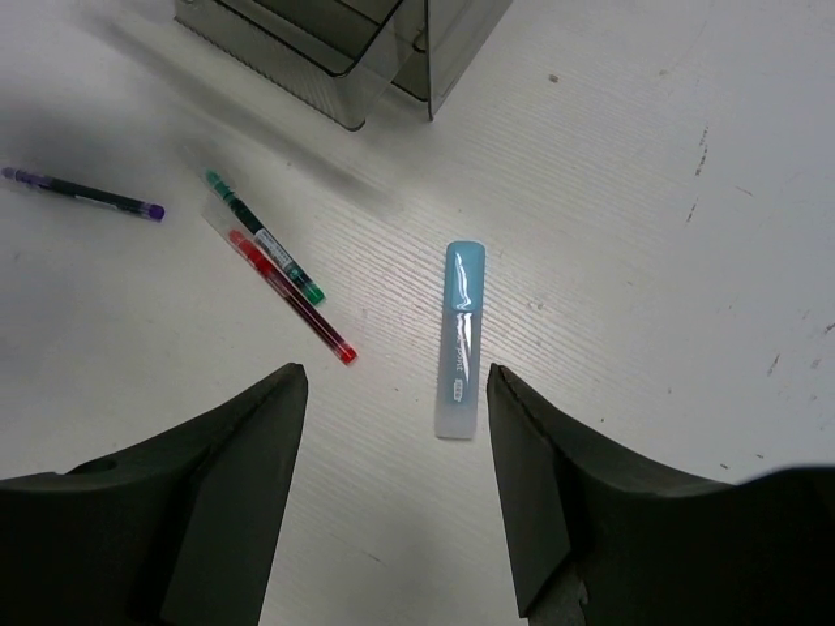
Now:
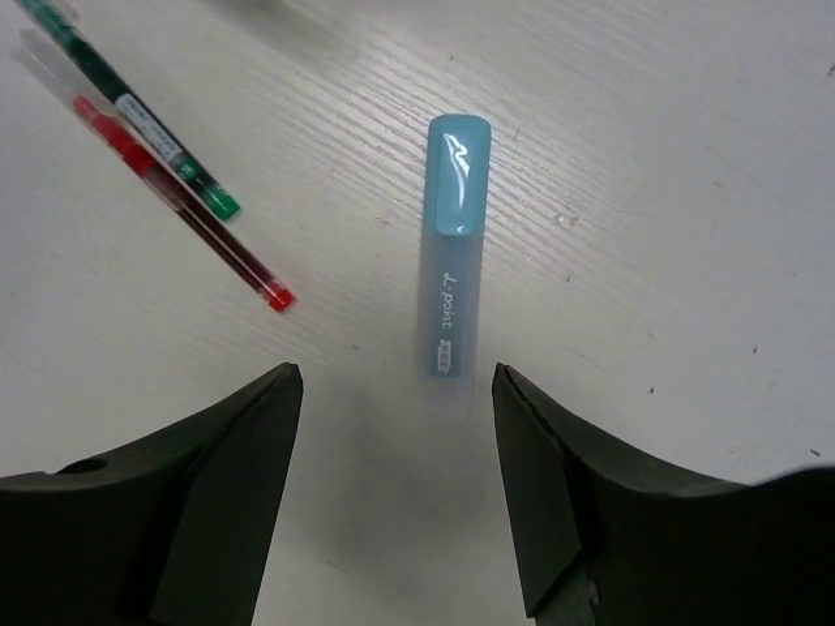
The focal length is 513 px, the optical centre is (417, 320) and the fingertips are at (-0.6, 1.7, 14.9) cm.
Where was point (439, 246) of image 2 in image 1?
[453, 318]
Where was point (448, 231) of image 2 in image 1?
[458, 307]
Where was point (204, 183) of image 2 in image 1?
[304, 280]
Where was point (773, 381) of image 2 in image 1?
[685, 413]
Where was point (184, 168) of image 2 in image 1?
[293, 271]
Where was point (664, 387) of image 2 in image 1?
[611, 418]
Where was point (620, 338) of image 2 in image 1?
[577, 382]
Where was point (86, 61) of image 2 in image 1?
[240, 210]
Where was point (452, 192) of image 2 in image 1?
[460, 285]
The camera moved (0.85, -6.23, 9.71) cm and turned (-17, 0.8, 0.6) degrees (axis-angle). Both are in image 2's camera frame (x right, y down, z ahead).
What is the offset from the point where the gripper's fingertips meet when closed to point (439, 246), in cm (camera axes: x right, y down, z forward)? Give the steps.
Same point in image 1: (453, 318)
Lens distortion: small
With the camera's turn undone = (453, 318) rotated by (17, -0.8, -0.6) degrees = (446, 161)
Disparity in y = 161 - 246 = -85 px
Pixels from centre = 161 - 320 = -159 px
Depth = (focal length * move down - pixels from centre * move ahead) / disparity = (513 * (-6.23) - (-159) * 9.71) / (-85) = (-3195.99 - (-1543.89)) / (-85) = -1652.1 / (-85) = 19.4 cm
Right of the camera = (x - centre x) * depth / focal length = (439 - 417) * 19.4 / 513 = 0.8 cm
Down from the camera = (y - centre y) * depth / focal length = (246 - 320) * 19.4 / 513 = -2.8 cm
Offset = (right, down, depth) - fingertips = (0.8, -2.8, 19.4) - (-0.6, 1.7, 14.9) = (1.4, -4.5, 4.5) cm
Between the fingers? no
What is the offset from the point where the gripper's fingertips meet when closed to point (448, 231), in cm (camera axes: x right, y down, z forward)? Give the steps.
Same point in image 1: (458, 307)
Lens distortion: small
With the camera's turn undone = (458, 307) rotated by (17, -0.8, -0.6) degrees = (452, 149)
Disparity in y = 149 - 231 = -82 px
Pixels from centre = 149 - 320 = -171 px
Depth = (focal length * move down - pixels from centre * move ahead) / disparity = (513 * (-6.23) - (-171) * 9.71) / (-82) = (-3195.99 - (-1660.41)) / (-82) = -1535.58 / (-82) = 18.7 cm
Right of the camera = (x - centre x) * depth / focal length = (448 - 417) * 18.7 / 513 = 1.1 cm
Down from the camera = (y - centre y) * depth / focal length = (231 - 320) * 18.7 / 513 = -3.2 cm
Offset = (right, down, depth) - fingertips = (1.1, -3.2, 18.7) - (-0.6, 1.7, 14.9) = (1.7, -4.9, 3.8) cm
Between the fingers? no
